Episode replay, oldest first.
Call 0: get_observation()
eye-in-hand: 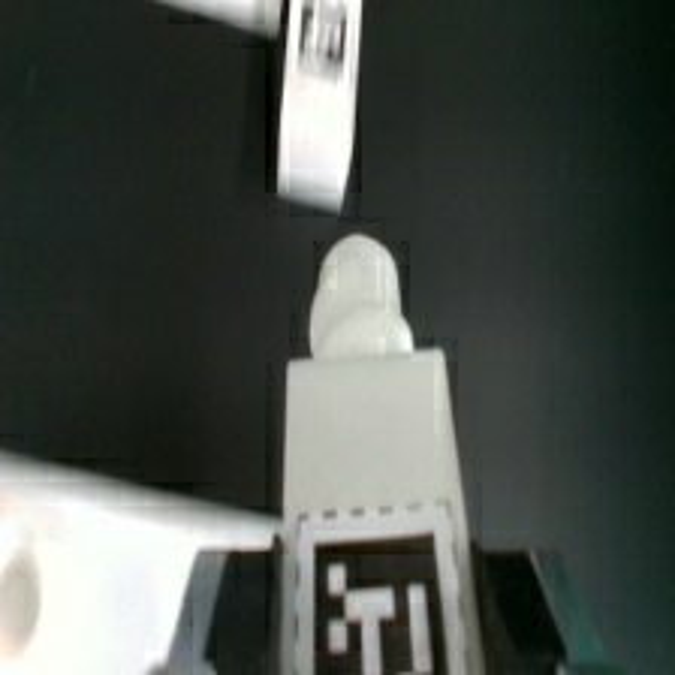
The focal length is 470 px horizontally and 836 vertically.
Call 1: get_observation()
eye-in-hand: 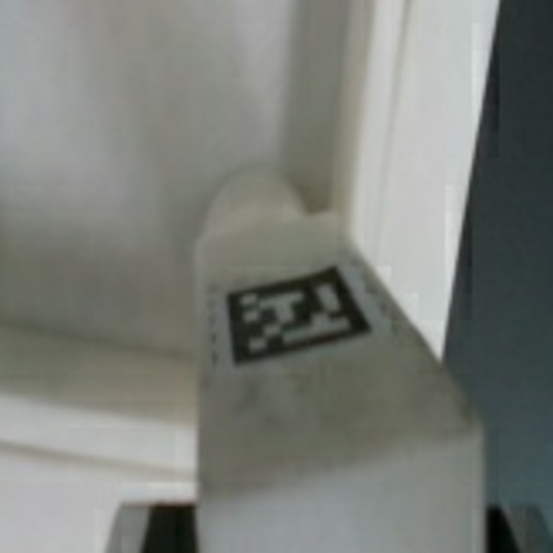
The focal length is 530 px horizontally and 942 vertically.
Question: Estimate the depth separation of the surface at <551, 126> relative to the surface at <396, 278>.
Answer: 3.1 cm

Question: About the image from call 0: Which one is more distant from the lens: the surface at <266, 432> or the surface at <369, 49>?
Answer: the surface at <369, 49>

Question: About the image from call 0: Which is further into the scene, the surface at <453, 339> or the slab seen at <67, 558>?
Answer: the surface at <453, 339>

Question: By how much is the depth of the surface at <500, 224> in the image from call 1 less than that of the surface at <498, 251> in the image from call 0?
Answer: 7.2 cm

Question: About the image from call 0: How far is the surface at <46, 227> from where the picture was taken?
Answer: 20.2 cm

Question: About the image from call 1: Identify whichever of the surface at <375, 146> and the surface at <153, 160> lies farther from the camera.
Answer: the surface at <153, 160>

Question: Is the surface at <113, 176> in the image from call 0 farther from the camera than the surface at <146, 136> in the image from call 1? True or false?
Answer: true

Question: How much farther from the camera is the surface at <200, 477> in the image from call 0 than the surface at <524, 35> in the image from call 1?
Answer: 4.1 cm

